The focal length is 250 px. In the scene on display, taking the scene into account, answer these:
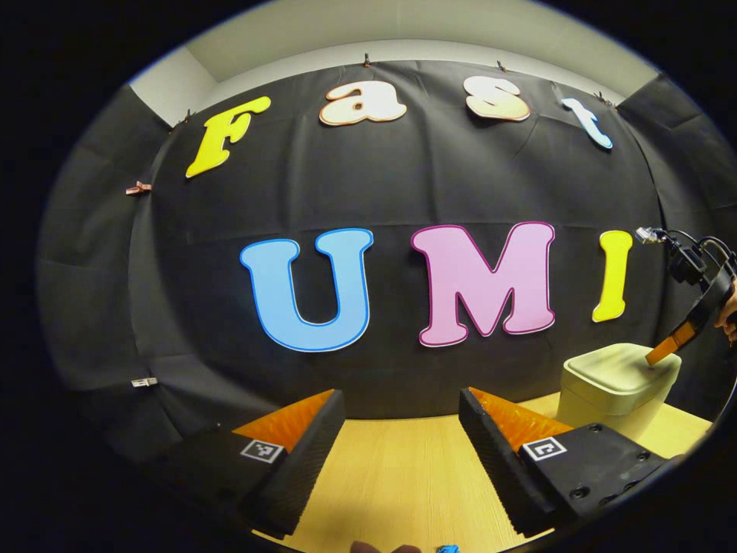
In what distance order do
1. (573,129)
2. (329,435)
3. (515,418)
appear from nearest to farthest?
(515,418) < (329,435) < (573,129)

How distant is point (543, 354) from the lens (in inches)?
19.03

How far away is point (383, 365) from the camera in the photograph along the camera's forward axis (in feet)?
1.766

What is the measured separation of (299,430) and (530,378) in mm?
666

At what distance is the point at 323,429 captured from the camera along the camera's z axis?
0.097m

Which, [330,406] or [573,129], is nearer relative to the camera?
[330,406]

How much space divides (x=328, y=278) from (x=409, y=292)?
0.175 metres

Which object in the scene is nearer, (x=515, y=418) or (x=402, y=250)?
(x=515, y=418)

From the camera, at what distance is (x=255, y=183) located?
537 millimetres

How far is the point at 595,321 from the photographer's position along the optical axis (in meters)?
0.444

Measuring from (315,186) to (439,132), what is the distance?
0.343 metres

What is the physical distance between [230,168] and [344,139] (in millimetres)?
328

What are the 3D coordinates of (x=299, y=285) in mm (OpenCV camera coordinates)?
(-152, 21, 522)

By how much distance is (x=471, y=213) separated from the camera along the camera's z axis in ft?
1.612

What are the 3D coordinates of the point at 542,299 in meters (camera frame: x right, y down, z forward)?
(0.409, 0.060, 0.475)

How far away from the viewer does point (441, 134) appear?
501 mm

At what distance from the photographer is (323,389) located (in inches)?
22.86
